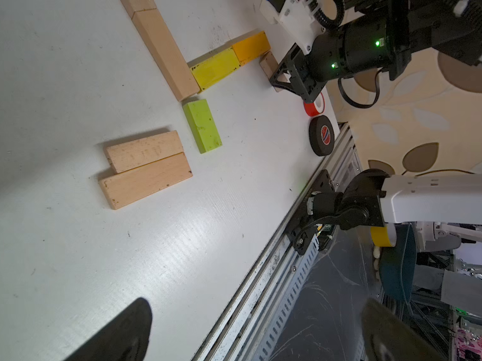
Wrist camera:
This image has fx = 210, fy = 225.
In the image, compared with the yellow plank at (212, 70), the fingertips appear lower.
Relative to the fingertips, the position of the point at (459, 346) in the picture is lower.
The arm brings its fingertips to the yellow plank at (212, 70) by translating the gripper 6.0 centimeters to the left, 9.3 centimeters up and 26.1 centimeters forward.
